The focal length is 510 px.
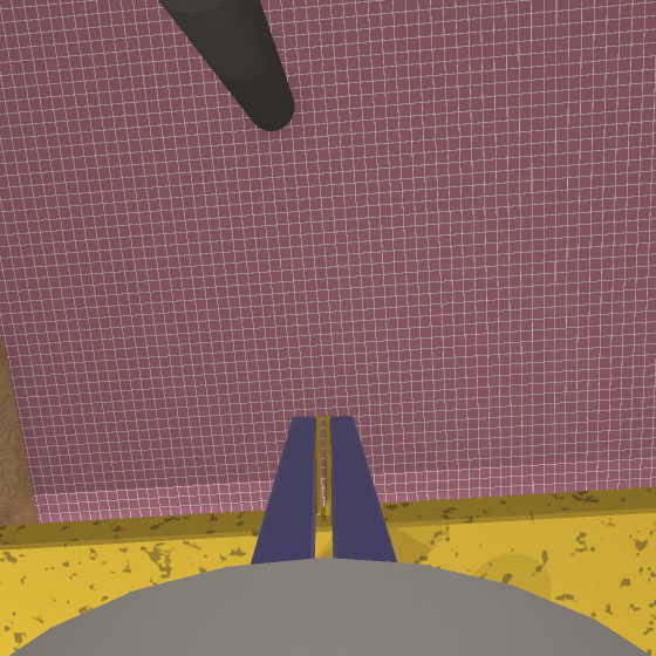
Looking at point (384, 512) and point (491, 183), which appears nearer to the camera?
point (384, 512)

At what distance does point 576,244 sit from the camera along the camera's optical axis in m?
0.99

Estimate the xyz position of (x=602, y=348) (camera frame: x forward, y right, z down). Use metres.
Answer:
(1.027, 0.557, 0.042)

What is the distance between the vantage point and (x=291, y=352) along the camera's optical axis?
1.04 meters

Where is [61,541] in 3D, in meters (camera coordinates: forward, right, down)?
(0.315, -0.166, 0.133)

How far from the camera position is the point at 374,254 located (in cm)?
100.3

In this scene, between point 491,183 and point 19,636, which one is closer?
point 19,636

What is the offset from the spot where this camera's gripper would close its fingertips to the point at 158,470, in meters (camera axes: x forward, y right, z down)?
(0.957, -0.366, 0.277)

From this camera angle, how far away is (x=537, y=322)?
3.349 feet

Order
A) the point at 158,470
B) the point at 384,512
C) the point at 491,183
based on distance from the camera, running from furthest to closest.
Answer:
1. the point at 158,470
2. the point at 491,183
3. the point at 384,512

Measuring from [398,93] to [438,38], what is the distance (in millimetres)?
118

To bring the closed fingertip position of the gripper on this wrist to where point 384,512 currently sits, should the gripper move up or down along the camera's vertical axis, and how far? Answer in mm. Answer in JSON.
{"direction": "down", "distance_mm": 85}

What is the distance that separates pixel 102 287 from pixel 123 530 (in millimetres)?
805

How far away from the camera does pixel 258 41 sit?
571 millimetres

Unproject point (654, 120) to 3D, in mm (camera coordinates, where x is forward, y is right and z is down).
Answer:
(946, 609, -388)

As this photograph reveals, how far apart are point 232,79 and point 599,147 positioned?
2.324 feet

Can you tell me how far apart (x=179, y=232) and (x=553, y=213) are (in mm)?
731

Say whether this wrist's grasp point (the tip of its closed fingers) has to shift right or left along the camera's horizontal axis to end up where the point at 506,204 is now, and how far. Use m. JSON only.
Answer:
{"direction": "right", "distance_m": 0.347}

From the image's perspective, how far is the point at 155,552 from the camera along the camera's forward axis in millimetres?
312

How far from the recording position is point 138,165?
0.98m

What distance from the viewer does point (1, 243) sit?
1015 millimetres

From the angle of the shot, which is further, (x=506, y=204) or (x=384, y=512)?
(x=506, y=204)

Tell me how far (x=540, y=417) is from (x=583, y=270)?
0.31m

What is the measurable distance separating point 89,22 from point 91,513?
1.00 meters

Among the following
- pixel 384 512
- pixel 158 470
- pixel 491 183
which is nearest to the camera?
pixel 384 512

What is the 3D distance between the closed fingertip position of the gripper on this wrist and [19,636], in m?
0.32

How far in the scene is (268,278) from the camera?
1016 millimetres
